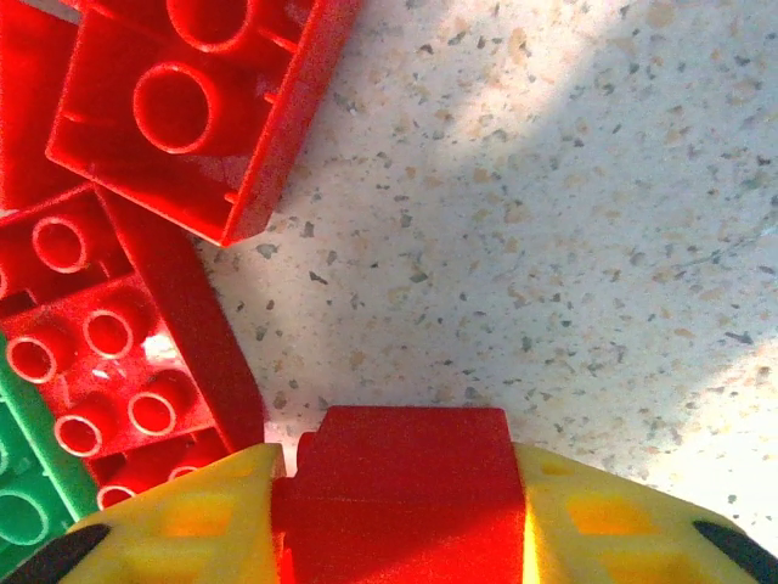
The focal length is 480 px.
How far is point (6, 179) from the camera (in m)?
0.075
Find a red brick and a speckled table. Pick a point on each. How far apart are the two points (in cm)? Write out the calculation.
Red brick: at (407, 469), depth ~ 8.2 cm
Speckled table: at (584, 219), depth ~ 9.1 cm
Offset in the image plane ~ 5.6 cm
Depth offset = 9.1 - 8.2 = 0.9 cm
Straight-line distance = sqrt(offset in the image plane**2 + depth offset**2) = sqrt(5.6**2 + 0.9**2) = 5.7 cm
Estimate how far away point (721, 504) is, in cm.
10.4
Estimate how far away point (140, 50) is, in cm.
7.5
